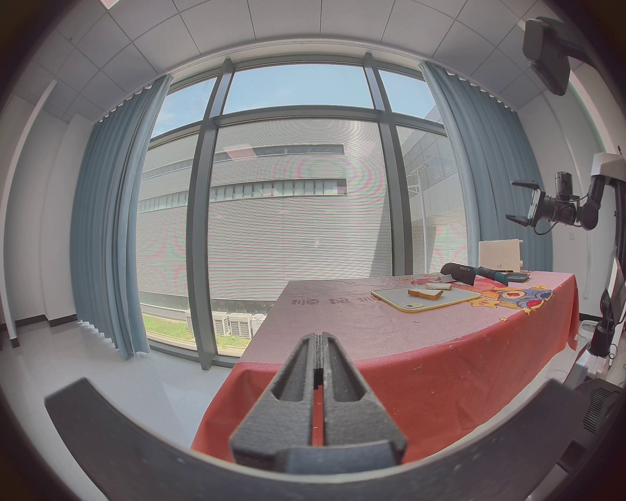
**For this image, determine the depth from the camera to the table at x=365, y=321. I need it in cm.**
The camera is 28.0 cm from the table at x=365, y=321.

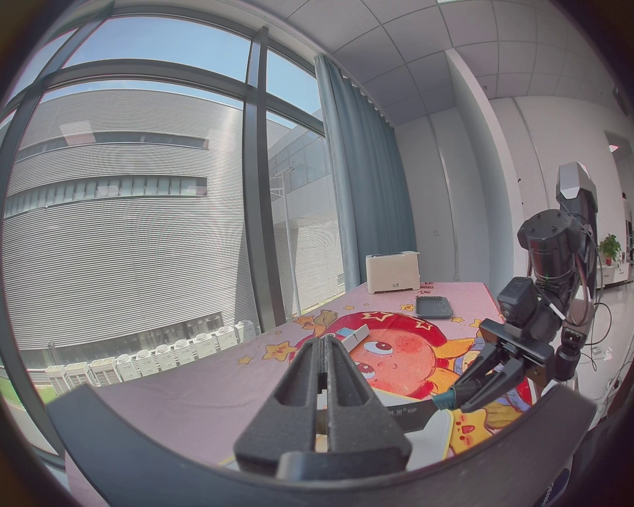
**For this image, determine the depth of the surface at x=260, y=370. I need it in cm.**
The camera is 29.8 cm from the surface at x=260, y=370.

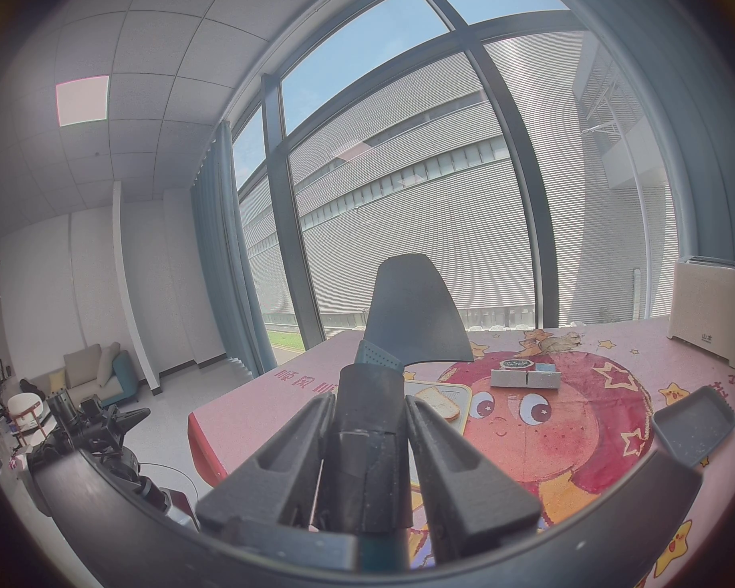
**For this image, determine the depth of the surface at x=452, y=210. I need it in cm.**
The camera is 91.2 cm from the surface at x=452, y=210.

